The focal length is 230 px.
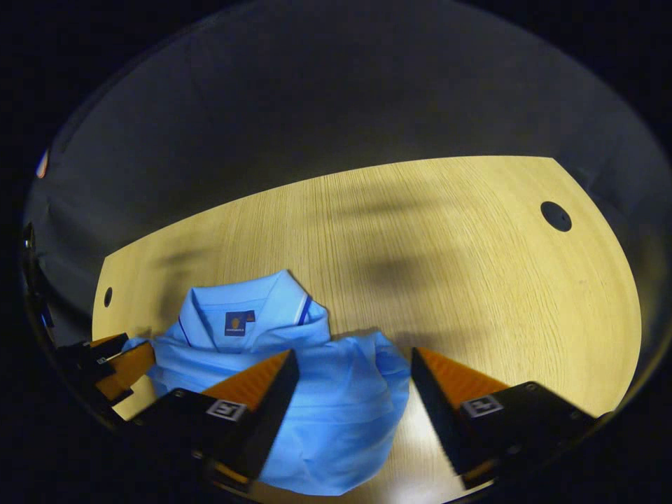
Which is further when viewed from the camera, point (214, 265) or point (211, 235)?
point (211, 235)

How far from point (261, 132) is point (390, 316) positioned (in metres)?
0.265

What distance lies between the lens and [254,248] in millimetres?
267

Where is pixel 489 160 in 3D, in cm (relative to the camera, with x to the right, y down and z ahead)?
(24.9, -17.4, 27.6)

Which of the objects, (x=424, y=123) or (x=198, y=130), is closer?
(x=198, y=130)

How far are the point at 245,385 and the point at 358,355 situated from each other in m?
0.101

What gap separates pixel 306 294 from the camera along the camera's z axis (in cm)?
20.8

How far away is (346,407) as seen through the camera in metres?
0.142

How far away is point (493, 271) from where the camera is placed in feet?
0.599

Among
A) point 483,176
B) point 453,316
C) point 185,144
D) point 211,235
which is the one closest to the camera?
point 453,316

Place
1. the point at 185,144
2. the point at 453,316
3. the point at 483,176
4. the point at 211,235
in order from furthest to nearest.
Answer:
the point at 211,235
the point at 483,176
the point at 185,144
the point at 453,316

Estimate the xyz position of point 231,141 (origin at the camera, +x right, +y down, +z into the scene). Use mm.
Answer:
(-129, -153, 220)

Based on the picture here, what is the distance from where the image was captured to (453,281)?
0.189m

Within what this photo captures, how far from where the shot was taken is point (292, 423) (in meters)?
0.137

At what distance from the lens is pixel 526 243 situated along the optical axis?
0.188 meters

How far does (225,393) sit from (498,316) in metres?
0.218

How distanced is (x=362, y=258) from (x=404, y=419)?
0.596 ft

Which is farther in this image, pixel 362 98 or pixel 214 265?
pixel 214 265

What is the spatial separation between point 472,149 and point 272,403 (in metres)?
0.402

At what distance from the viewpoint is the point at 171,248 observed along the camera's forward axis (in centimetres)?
31.3

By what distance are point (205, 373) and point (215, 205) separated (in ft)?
0.939

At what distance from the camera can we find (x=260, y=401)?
0.254 feet

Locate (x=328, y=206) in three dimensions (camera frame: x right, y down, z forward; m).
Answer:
(-0.010, -0.066, 0.279)
